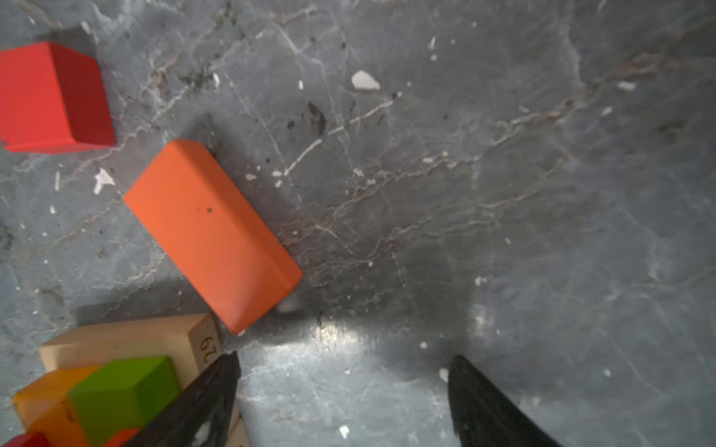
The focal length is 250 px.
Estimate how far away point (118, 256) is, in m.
0.109
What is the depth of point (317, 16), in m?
0.080
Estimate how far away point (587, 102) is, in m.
0.074
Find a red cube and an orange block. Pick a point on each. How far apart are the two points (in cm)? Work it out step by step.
Red cube: pixel (56, 118), depth ≈ 8.3 cm
Orange block: pixel (185, 199), depth ≈ 8.3 cm
Gap in the image plane ≈ 5.0 cm
Depth gap = 8.3 − 8.3 = 0.0 cm
Distance = √(gap in the image plane² + depth gap²) = √(5.0² + 0.0²) = 5.0 cm
